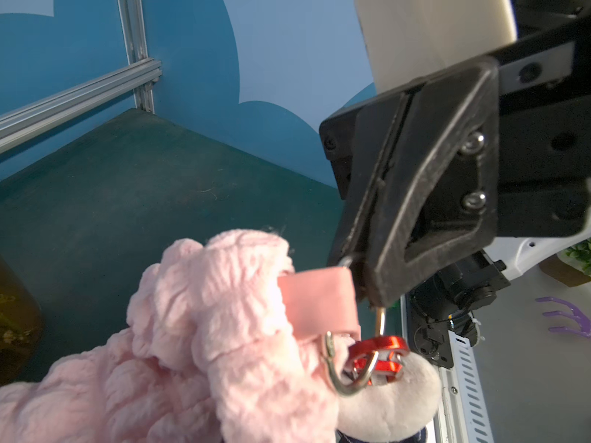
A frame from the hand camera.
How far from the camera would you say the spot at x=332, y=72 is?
about 54.7 centimetres
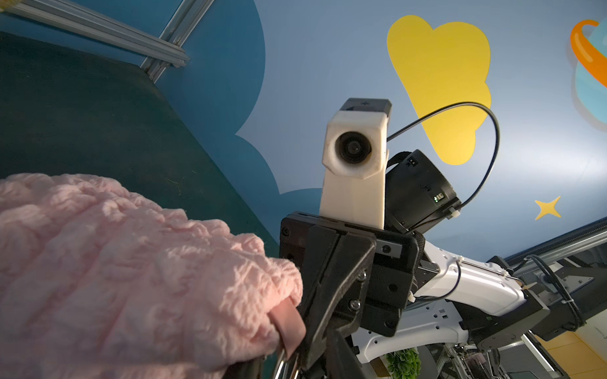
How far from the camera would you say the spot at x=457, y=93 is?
about 53.9 centimetres
